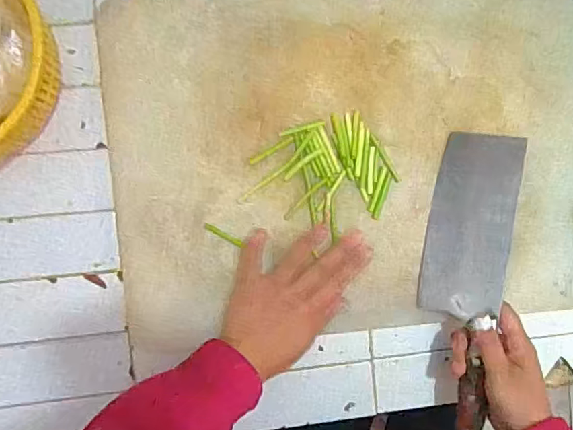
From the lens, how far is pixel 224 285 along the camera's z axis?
0.539m

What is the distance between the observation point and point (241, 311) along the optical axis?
50.8 centimetres

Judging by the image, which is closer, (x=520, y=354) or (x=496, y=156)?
(x=520, y=354)

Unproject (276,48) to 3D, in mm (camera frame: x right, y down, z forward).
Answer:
(-5, -161, 541)

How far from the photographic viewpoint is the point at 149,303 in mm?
545

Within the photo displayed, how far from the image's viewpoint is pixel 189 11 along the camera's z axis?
55.1 centimetres

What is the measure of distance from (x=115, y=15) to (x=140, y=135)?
0.115 m

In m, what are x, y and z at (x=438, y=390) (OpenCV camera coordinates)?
(0.163, 0.189, 0.532)

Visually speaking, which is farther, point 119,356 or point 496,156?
point 119,356

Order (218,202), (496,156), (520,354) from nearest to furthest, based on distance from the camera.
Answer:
1. (520,354)
2. (496,156)
3. (218,202)

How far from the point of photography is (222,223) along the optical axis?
21.20 inches

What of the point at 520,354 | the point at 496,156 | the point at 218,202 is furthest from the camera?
the point at 218,202

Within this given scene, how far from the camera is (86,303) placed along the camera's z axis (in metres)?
0.563

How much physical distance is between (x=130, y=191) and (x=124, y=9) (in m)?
0.174

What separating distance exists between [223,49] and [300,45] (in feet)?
0.244

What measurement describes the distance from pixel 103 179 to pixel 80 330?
15.1 centimetres

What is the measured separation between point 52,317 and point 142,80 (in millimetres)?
248

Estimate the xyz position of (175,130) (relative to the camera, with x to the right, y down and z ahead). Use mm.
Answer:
(-101, -80, 552)

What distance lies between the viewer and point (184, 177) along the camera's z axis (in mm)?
546

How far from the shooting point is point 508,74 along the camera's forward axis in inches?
20.54

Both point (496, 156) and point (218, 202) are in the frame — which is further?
point (218, 202)

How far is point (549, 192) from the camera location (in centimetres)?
51.8

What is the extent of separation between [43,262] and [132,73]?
0.203 metres
